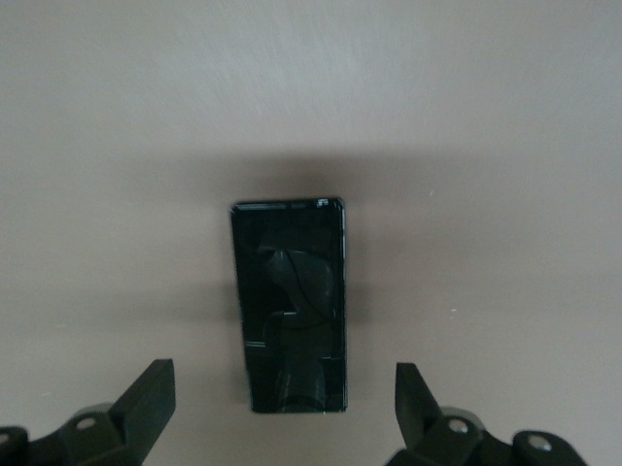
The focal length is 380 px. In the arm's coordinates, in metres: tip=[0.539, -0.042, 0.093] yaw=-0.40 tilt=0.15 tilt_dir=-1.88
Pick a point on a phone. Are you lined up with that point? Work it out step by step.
Phone: pixel (288, 242)
Where the gripper would land: (293, 290)
Gap right in the image ≈ -0.002 m
Gap up in the image ≈ 0.034 m
Image right, in the arm's axes = (cos(yaw), sin(yaw)) = (cos(-0.40), sin(-0.40)) = (0.921, -0.389)
Image up, in the arm's axes = (-sin(yaw), cos(yaw)) = (0.389, 0.921)
Move = gap right · image right + gap up · image up = -0.002 · (0.921, -0.389) + 0.034 · (0.389, 0.921) = (0.011, 0.032) m
Target = tip + move = (0.539, -0.042) + (0.011, 0.032) = (0.550, -0.010) m
Distance to move = √(0.011² + 0.032²) = 0.034 m
Lined up (within 0.02 m)? 0.034 ≥ 0.02, so no
